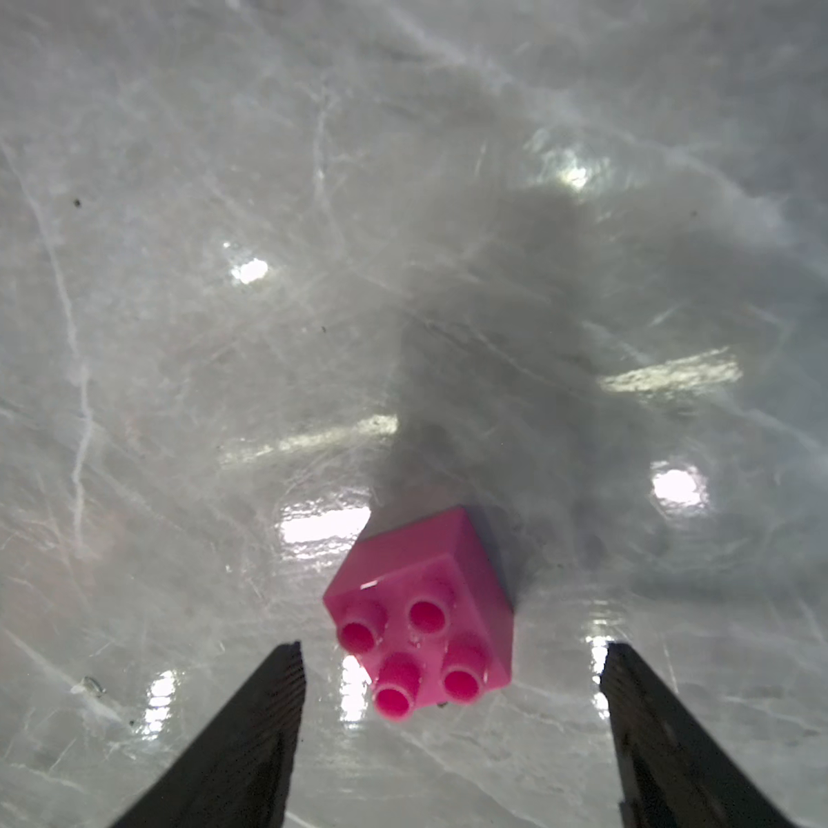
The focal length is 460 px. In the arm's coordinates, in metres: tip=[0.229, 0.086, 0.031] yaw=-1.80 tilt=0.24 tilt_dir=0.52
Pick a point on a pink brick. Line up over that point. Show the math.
Pink brick: pixel (421, 616)
Spot straight below the gripper: (456, 669)
Error right in the image ≈ -0.007 m
Error up in the image ≈ 0.012 m
Image right, in the arm's axes = (cos(yaw), sin(yaw)) = (cos(-1.80), sin(-1.80)) = (-0.227, -0.974)
Image up, in the arm's axes = (-sin(yaw), cos(yaw)) = (0.974, -0.227)
Move = error right · image right + error up · image up = -0.007 · (-0.227, -0.974) + 0.012 · (0.974, -0.227) = (0.013, 0.004) m
Target = tip + move = (0.229, 0.086) + (0.013, 0.004) = (0.242, 0.090) m
Distance to move = √(0.013² + 0.004²) = 0.014 m
Lined up already (within 0.02 m)? 0.014 < 0.02, so yes
